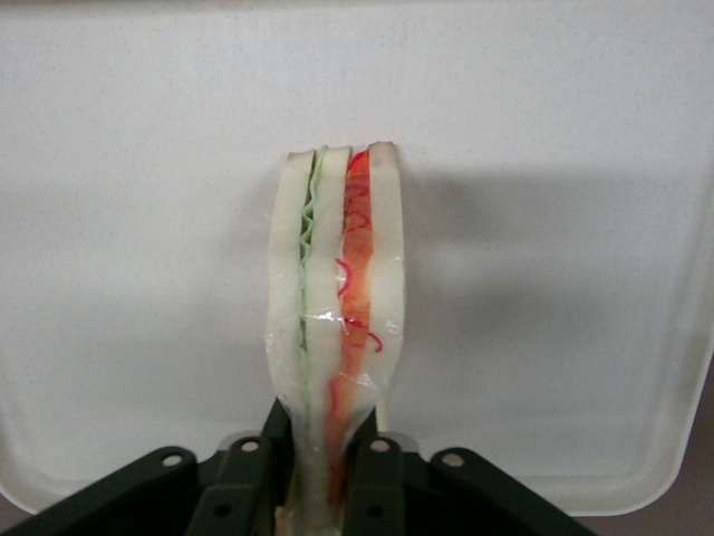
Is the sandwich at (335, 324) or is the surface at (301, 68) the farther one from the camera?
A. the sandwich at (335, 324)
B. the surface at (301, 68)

B

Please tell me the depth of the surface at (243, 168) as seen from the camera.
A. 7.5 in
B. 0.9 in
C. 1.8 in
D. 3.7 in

A

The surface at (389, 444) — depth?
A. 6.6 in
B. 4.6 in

B

